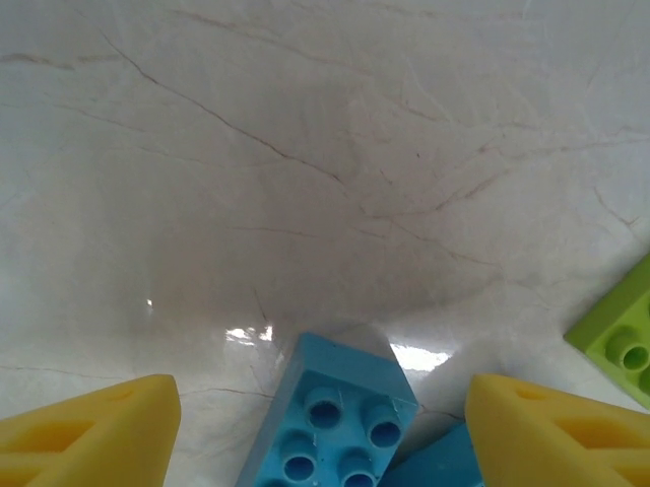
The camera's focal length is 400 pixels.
Say the depth of pixel (x=20, y=143). In centimeters, please. Roughly is fine. Digits only.
Answer: 10
By how much does the camera's distance to pixel (x=132, y=355) exceed its distance to pixel (x=471, y=401) in centimeters? Roughly is fine. Digits only.
Answer: 2
What's the 3D distance pixel (x=46, y=43) to pixel (x=471, y=401) in centimeters? Roughly is fine. Digits only.
Answer: 13
Along the viewing direction, how far away is pixel (x=448, y=106) in centimeters? Roughly is fine. Digits only.
Answer: 10
